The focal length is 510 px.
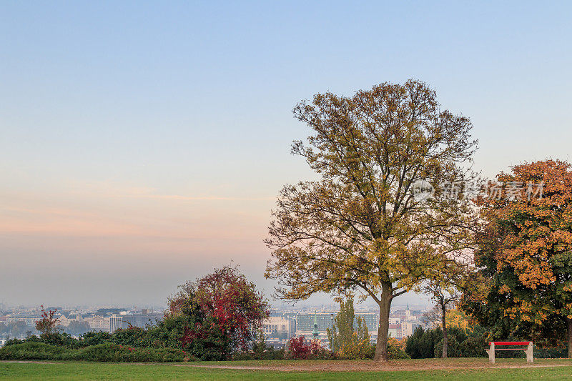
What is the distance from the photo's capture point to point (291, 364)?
59.1 feet

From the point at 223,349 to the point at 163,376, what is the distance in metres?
8.48

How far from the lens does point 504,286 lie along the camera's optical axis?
71.1ft

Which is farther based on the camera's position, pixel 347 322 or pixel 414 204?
pixel 347 322

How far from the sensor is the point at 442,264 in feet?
59.1

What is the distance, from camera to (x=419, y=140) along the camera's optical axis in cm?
1922

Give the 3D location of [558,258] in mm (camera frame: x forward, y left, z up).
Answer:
(20922, -11236, -2805)

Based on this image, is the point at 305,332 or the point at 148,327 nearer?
the point at 148,327

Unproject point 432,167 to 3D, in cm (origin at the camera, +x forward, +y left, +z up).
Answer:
(1908, -551, 86)

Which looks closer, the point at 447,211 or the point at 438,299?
the point at 447,211

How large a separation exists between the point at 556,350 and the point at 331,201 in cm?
1941

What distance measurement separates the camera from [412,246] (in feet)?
61.0

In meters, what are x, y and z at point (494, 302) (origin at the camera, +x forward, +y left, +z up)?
(23.08, -9.49, -5.11)

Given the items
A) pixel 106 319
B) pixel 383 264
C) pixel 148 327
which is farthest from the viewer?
pixel 106 319

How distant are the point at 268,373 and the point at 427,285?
339 inches

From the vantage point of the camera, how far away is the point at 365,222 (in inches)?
742

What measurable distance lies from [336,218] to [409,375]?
22.4ft

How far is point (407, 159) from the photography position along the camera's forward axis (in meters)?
19.3

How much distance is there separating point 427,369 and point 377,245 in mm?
4472

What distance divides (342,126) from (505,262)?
981 centimetres

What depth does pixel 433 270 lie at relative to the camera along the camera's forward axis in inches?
706

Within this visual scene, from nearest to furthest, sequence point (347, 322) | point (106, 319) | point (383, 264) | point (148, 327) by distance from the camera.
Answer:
1. point (383, 264)
2. point (148, 327)
3. point (347, 322)
4. point (106, 319)

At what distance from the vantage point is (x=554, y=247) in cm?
2117
